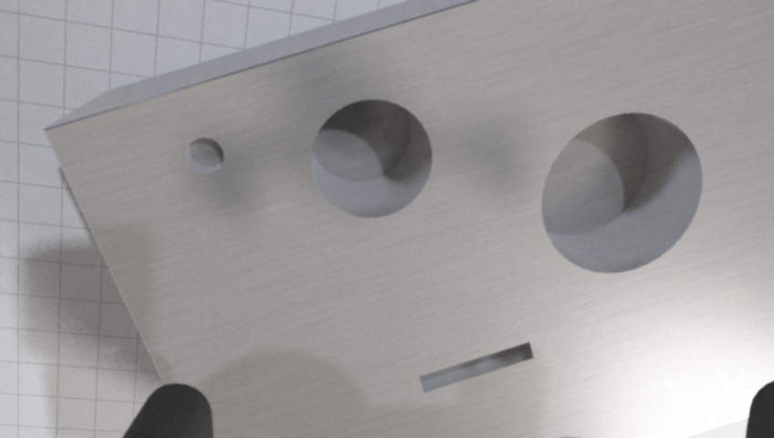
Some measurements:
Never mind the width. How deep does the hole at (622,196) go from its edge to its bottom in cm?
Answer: 3.1 cm
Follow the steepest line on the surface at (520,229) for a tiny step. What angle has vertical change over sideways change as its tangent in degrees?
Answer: 0°
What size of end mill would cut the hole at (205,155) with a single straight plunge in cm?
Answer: 0.9 cm
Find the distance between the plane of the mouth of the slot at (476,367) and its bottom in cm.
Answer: 0.6 cm
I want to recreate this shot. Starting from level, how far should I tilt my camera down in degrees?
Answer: 69°
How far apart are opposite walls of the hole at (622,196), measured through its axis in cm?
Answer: 4.8 cm
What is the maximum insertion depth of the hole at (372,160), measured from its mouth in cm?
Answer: 3.5 cm
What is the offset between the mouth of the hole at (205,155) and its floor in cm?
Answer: 0.7 cm
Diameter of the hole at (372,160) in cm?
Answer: 3.2 cm
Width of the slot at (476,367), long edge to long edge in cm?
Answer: 0.6 cm
